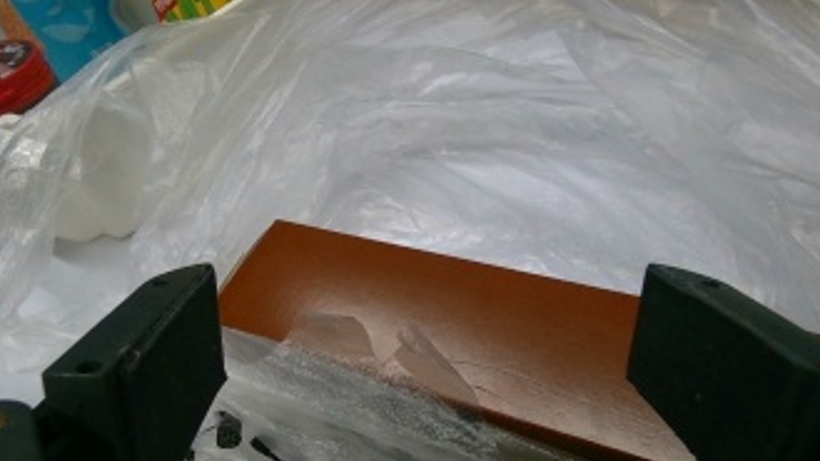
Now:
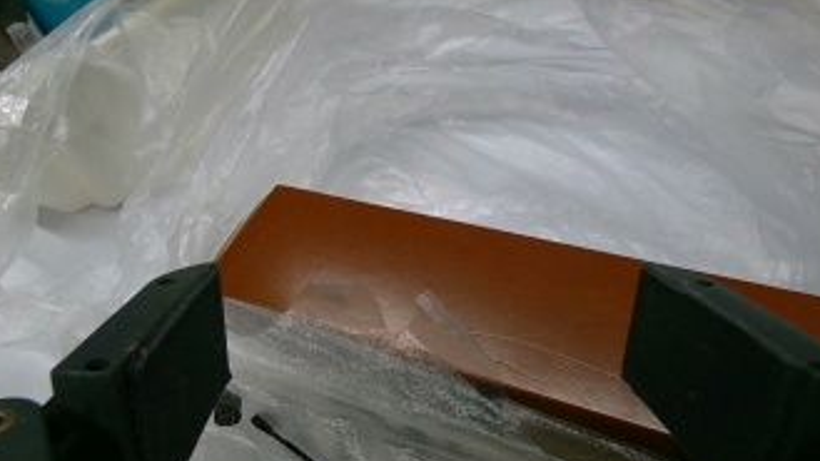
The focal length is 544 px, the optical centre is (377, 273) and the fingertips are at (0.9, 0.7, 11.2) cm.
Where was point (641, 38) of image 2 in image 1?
[621, 74]
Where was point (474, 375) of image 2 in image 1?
[455, 400]
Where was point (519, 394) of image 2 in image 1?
[496, 418]
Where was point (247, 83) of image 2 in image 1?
[249, 122]
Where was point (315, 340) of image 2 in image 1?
[309, 367]
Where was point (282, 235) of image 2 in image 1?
[280, 268]
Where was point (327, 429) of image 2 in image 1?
[321, 451]
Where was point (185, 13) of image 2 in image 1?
[191, 58]
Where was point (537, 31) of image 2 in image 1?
[523, 66]
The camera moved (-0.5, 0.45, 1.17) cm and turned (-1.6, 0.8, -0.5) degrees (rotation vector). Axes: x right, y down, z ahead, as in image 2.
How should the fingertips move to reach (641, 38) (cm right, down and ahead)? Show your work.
Same point in image 1: (621, 74)
Lens distortion: small
Without the rotation = (621, 74) rotated by (1.6, -0.8, 0.5) degrees = (616, 60)
Parallax in x = 616 - 641 = -25 px
Pixels from centre = 616 - 377 = 239 px
Depth = (focal length × move right - pixels from centre × move ahead) / parallax = (544 × (-0.5) - 239 × 1.17) / (-25) = (-272 - 279.63) / (-25) = -551.63 / (-25) = 22.1 cm
Right of the camera ≈ 10.8 cm
Down from the camera ≈ -9.7 cm
From the fingertips = (right, down, depth) - fingertips = (10.8, -9.7, 22.1) - (0.9, 0.7, 11.2) = (9.9, -10.4, 10.9) cm
Between the fingers? no
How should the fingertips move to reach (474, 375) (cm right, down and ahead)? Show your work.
Same point in image 1: (455, 400)
Lens distortion: small
Without the rotation = (455, 400) rotated by (1.6, -0.8, 0.5) degrees = (446, 384)
Parallax in x = 446 - 474 = -28 px
Pixels from centre = 446 - 377 = 69 px
Depth = (focal length × move right - pixels from centre × move ahead) / parallax = (544 × (-0.5) - 69 × 1.17) / (-28) = (-272 - 80.73) / (-28) = -352.73 / (-28) = 12.6 cm
Right of the camera = (x - centre x) × depth / focal length = (474 - 377) × 12.6 / 544 = 2.2 cm
Down from the camera = (y - centre y) × depth / focal length = (375 - 273) × 12.6 / 544 = 2.4 cm
From the fingertips = (right, down, depth) - fingertips = (2.2, 2.4, 12.6) - (0.9, 0.7, 11.2) = (1.3, 1.7, 1.4) cm
Between the fingers? no
